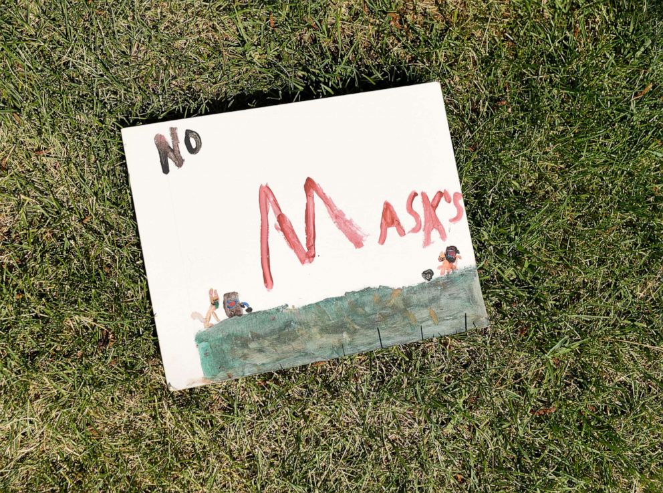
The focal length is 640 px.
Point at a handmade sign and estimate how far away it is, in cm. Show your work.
Pixel: (301, 233)
Edges: (144, 257), (464, 209)
Span in pixels = sqrt((464 - 144)^2 + (257 - 209)^2) = 324 px
Actual span ≈ 48.0 cm
Depth = focal length * actual span / span in pixels = 640 * 48.0 / 324 = 94.8 cm
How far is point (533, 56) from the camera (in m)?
1.02
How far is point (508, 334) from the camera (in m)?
1.02
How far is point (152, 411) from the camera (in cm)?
99.0
